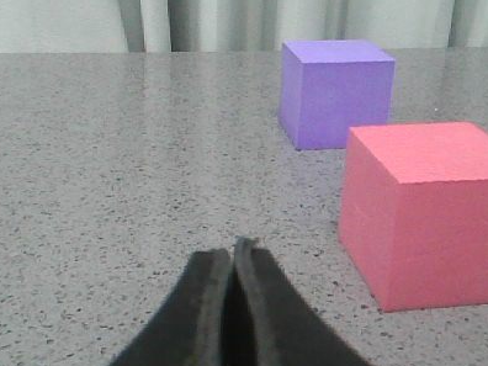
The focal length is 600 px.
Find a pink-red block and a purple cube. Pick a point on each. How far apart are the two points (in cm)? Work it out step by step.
Pink-red block: pixel (440, 207), depth ≈ 23.0 cm
Purple cube: pixel (335, 89), depth ≈ 38.5 cm
Gap in the image plane ≈ 6.2 cm
Depth gap = 38.5 − 23.0 = 15.5 cm
Straight-line distance = √(gap in the image plane² + depth gap²) = √(6.2² + 15.5²) = 16.7 cm
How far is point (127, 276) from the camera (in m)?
0.266
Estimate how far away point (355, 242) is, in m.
0.275
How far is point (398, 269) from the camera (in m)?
0.240
